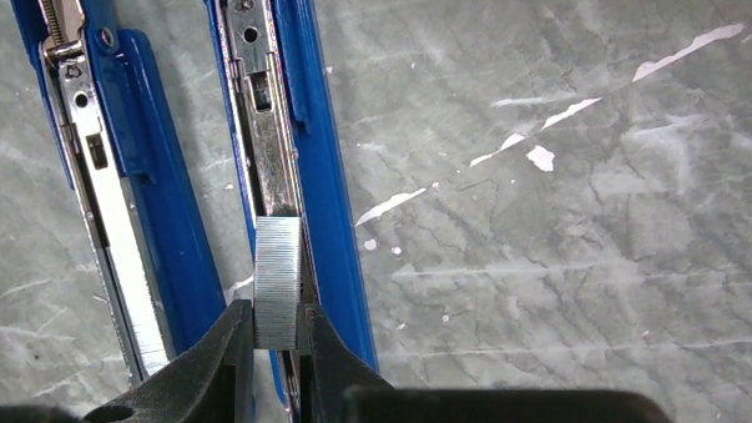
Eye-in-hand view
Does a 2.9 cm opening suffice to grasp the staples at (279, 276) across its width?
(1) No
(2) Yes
(2) Yes
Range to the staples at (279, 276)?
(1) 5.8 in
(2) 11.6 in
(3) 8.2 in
(1) 5.8 in
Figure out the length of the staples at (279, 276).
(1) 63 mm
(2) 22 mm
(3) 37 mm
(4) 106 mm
(3) 37 mm
